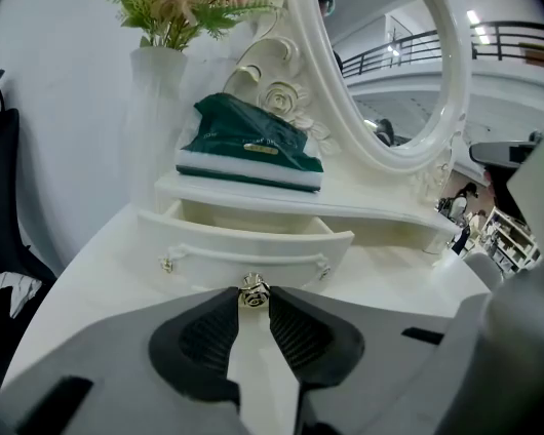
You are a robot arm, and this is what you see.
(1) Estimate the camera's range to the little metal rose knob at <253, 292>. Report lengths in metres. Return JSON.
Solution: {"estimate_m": 0.099}
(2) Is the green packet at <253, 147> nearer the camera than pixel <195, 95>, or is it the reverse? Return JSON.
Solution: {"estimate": "green packet at <253, 147>"}
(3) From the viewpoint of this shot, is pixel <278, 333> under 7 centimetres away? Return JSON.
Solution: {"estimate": false}
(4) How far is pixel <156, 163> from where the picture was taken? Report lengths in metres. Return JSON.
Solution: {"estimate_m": 0.159}
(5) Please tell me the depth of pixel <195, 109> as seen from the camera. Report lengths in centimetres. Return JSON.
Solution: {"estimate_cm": 14.3}
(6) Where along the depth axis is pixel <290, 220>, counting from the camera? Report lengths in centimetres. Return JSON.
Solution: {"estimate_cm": 16.9}
